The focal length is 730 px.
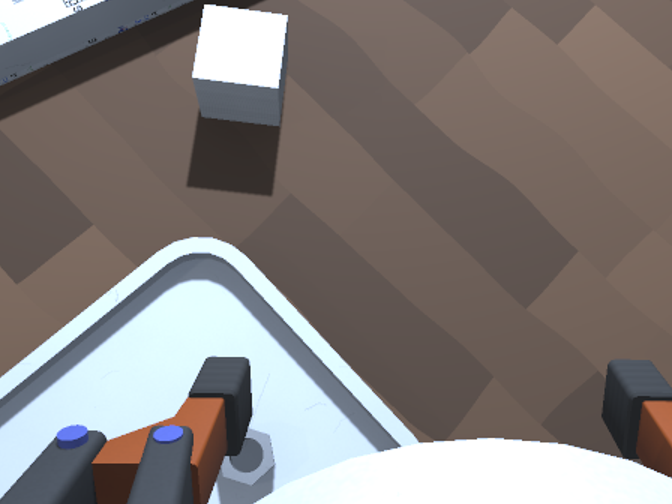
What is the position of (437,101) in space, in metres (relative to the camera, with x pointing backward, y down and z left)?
(-0.283, -0.059, -0.040)

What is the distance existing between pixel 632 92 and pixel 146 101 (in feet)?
0.62

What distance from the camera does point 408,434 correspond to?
0.774ft

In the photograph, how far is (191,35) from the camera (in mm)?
284

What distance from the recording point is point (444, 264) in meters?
0.26

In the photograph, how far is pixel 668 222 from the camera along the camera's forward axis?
0.899ft

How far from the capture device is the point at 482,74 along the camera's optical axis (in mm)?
287

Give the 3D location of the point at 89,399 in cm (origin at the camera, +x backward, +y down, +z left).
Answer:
(-24.1, 4.8, 7.9)

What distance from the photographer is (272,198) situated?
10.52 inches

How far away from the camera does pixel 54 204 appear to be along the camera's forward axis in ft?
0.86

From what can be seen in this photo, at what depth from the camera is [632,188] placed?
27.7 centimetres
